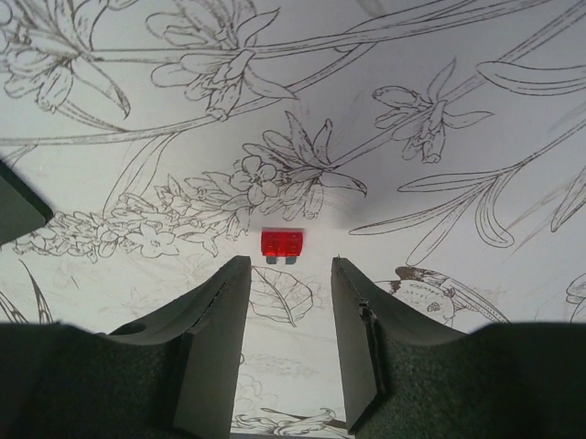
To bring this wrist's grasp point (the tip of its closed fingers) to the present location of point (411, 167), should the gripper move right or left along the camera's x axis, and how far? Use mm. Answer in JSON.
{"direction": "right", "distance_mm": 53}

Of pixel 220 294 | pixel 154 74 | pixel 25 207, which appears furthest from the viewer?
pixel 25 207

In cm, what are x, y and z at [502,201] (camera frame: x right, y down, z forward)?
(9.2, -0.9, 16.0)

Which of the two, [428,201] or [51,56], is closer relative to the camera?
[51,56]

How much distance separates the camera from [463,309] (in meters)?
0.202

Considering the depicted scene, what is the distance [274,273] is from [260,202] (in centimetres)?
4.2

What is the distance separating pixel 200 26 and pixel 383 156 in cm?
8.1

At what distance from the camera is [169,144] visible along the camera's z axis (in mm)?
136

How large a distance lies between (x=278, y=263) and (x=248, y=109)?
0.076 m

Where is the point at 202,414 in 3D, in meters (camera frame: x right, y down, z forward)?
(-0.018, 0.038, 0.071)

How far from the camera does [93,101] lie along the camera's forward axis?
12.5 centimetres

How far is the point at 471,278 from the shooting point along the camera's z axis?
0.615 ft

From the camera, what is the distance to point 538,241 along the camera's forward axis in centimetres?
17.5

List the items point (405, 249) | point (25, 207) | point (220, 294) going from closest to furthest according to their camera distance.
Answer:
point (220, 294) < point (25, 207) < point (405, 249)

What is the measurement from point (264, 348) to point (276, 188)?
4.33 inches

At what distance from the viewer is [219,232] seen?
162 millimetres

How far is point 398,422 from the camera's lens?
0.225 feet

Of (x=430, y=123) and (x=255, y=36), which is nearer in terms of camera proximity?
(x=255, y=36)

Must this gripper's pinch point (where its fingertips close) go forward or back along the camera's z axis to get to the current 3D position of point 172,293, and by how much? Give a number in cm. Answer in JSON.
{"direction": "forward", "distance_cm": 3.4}

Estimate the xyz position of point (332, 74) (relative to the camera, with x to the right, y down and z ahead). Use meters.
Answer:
(0.013, -0.051, 0.125)

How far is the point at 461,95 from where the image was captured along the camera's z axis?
131 millimetres

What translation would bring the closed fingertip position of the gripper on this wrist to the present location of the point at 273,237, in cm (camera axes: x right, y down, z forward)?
(-0.4, -1.1, 1.3)

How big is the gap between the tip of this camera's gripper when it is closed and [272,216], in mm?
23

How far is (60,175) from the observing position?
14.1cm

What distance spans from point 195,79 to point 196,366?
0.322 feet

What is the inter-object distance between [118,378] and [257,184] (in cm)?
11.4

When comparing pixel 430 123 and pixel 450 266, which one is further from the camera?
pixel 450 266
